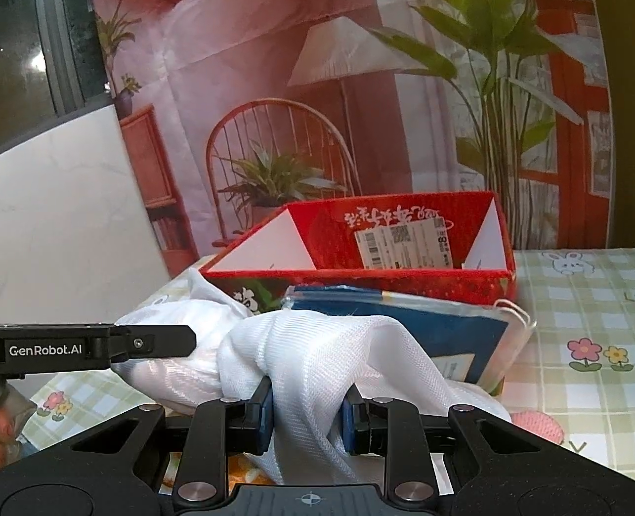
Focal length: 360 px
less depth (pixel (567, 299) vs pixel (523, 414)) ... pixel (523, 414)
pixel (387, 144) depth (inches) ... 27.0
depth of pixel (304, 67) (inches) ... 27.1
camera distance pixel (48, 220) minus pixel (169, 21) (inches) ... 10.3
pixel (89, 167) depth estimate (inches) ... 43.0
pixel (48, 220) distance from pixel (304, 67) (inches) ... 38.9
